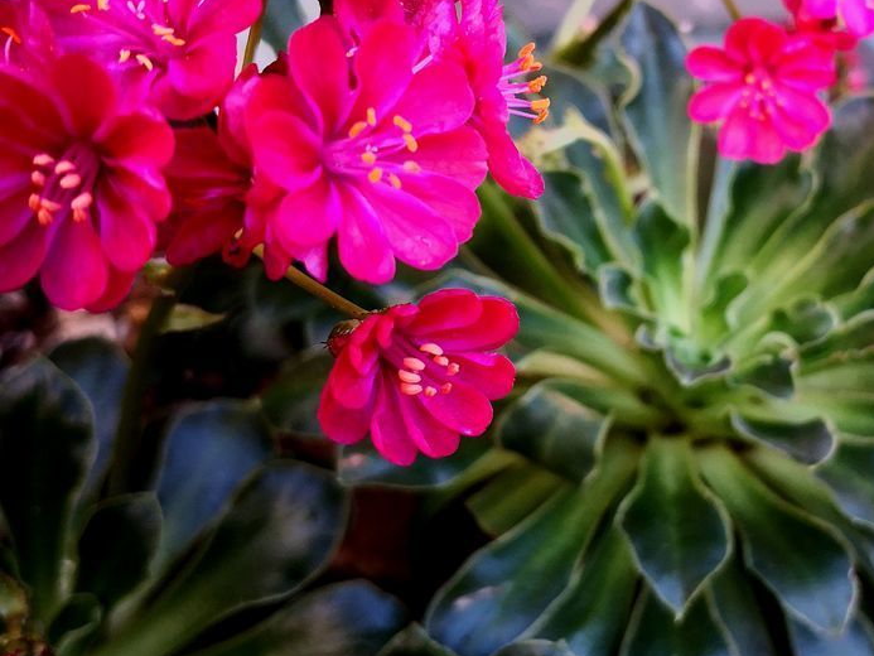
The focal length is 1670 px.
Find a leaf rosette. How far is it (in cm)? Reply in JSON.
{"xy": [737, 420], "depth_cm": 34.7}
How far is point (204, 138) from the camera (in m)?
0.240
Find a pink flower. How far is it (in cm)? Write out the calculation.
Pixel: (367, 150)
Endpoints: (322, 18), (415, 266)
Apparent size = sqrt((415 - 322)^2 + (266 - 18)^2) = 265 px
Actual size ≈ 3.8 cm
Depth = focal length * actual size / apparent size = 1670 * 3.8 / 265 = 23.9 cm
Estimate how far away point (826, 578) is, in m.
0.333
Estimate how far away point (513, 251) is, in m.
0.372
